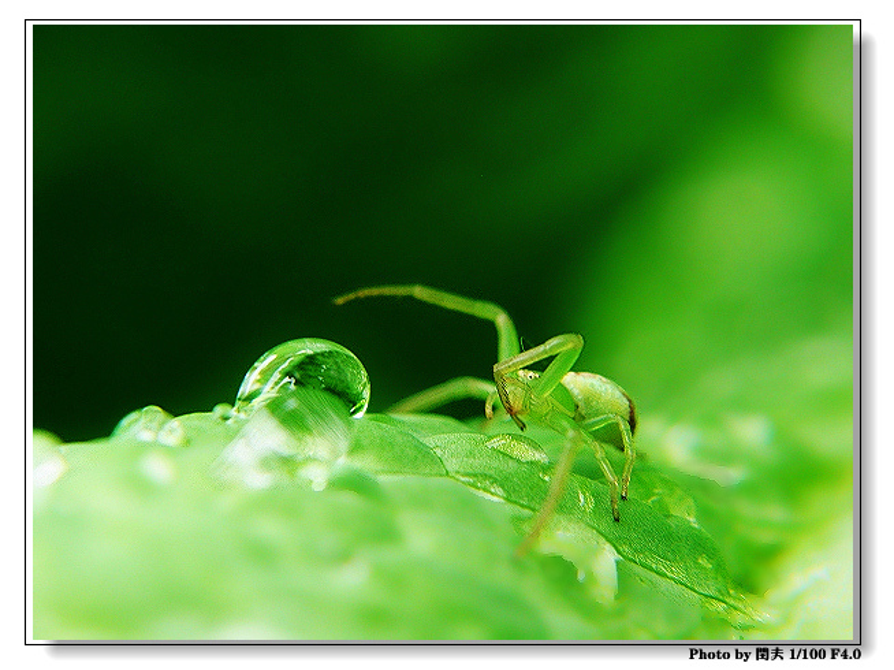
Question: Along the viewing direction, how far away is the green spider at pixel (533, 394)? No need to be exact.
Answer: The green spider at pixel (533, 394) sits 5 cm from the camera.

